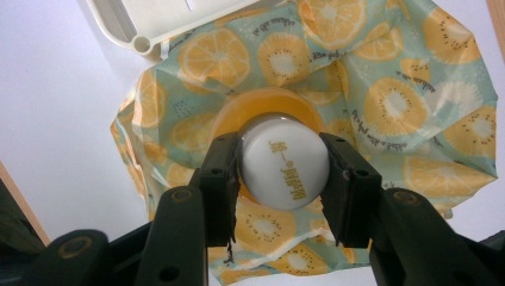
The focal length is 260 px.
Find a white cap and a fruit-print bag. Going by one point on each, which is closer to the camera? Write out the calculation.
White cap: at (285, 163), depth ≈ 9.1 cm
Fruit-print bag: at (375, 60), depth ≈ 20.7 cm
Depths: 9.1 < 20.7
Closer: white cap
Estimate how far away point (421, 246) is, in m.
0.05
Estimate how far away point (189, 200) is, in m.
0.07
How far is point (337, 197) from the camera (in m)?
0.09
